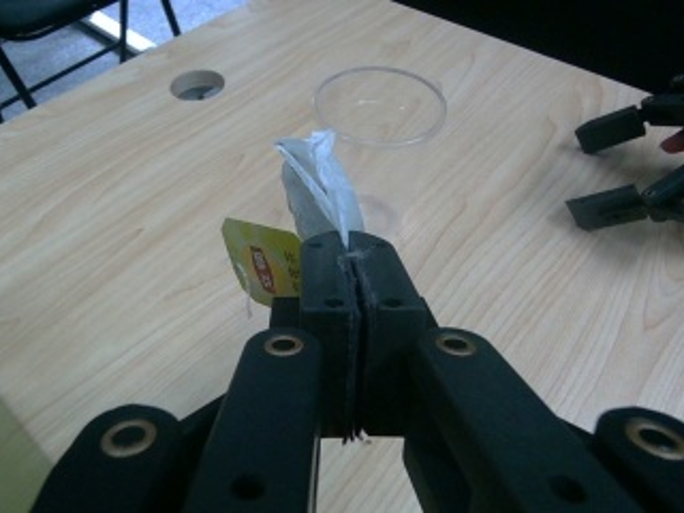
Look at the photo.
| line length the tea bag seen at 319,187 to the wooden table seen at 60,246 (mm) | 249 |
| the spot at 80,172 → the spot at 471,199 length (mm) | 294 |
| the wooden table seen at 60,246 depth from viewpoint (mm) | 296 |
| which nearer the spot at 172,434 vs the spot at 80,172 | spot at 172,434 |
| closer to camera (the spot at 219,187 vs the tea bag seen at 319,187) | tea bag seen at 319,187 |
